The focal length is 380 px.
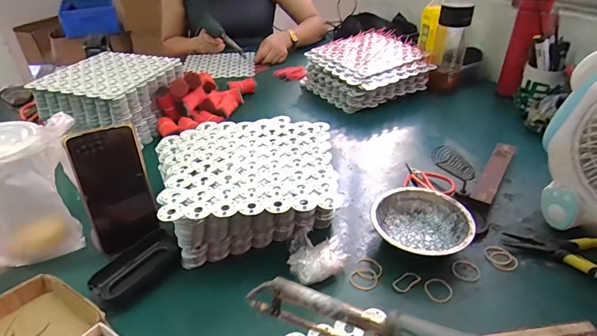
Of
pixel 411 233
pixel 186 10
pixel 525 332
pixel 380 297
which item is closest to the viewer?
pixel 525 332

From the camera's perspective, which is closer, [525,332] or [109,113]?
[525,332]

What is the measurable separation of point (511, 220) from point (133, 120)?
2.151 ft

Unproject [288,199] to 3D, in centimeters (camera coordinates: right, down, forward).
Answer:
(-1.2, 3.8, 45.5)

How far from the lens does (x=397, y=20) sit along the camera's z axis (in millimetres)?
1046

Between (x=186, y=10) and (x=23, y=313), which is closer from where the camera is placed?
(x=23, y=313)

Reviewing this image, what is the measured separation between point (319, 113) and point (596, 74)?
493mm

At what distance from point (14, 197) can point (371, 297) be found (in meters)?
0.43

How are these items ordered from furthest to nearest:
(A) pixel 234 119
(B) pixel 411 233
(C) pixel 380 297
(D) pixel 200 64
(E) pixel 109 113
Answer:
(D) pixel 200 64 → (A) pixel 234 119 → (E) pixel 109 113 → (B) pixel 411 233 → (C) pixel 380 297

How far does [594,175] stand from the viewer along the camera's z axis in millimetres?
525

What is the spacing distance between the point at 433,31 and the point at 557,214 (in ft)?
1.67

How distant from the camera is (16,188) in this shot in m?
0.43

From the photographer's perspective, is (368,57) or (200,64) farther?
(200,64)

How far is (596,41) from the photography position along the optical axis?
2.085ft

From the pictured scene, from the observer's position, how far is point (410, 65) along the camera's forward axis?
84.7 centimetres

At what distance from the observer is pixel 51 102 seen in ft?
2.36

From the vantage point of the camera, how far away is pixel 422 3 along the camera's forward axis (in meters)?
1.00

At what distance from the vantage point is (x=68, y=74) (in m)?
0.76

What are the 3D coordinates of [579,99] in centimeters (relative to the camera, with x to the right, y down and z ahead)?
(34.6, -8.5, 46.9)

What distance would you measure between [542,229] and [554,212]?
0.03 meters

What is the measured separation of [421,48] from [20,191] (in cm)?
84.6

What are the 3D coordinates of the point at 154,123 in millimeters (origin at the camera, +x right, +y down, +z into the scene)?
(-285, -88, 757)

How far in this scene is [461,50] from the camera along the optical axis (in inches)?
33.23
